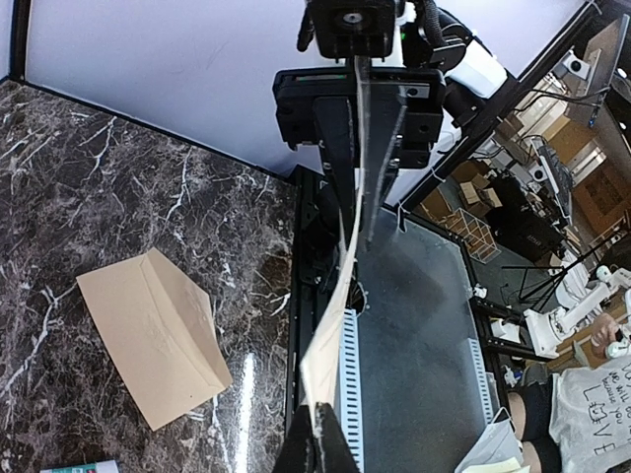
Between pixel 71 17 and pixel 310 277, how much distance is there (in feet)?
2.316

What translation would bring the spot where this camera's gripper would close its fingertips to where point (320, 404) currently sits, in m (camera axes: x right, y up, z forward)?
(0.001, 0.008, -0.006)

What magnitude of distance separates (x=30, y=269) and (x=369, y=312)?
1.810ft

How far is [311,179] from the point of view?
74.8cm

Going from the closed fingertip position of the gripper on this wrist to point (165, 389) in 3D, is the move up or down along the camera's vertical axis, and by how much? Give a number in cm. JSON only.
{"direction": "down", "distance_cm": 12.8}

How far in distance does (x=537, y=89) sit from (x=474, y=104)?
28.3 cm

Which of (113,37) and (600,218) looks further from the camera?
(600,218)

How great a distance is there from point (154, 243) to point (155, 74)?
1.194ft

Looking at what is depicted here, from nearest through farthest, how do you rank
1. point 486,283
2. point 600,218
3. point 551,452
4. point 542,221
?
point 551,452, point 486,283, point 542,221, point 600,218

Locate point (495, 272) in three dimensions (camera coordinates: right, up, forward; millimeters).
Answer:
(1743, -320, 2797)

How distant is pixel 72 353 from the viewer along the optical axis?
0.319m

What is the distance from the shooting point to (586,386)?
682 millimetres

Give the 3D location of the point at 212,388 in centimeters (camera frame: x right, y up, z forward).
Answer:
(-11.9, -18.9, 38.5)

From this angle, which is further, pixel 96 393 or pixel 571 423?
pixel 571 423

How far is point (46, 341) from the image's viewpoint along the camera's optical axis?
307 millimetres

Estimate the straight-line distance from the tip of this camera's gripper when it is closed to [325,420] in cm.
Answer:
1.5

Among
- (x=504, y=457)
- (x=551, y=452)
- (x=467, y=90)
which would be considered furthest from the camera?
(x=551, y=452)

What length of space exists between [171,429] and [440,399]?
0.477m

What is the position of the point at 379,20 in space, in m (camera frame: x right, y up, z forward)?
(0.029, 0.087, 0.114)

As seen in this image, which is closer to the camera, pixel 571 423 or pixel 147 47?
pixel 147 47

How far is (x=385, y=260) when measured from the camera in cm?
71.4

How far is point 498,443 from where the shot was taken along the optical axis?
52.8 centimetres

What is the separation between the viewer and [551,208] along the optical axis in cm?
319.3

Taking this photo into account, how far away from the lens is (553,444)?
664 millimetres

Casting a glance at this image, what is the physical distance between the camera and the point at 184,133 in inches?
27.07

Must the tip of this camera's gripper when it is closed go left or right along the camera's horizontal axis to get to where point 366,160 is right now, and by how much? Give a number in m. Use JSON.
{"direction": "right", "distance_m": 0.027}

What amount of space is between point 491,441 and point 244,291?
0.570 meters
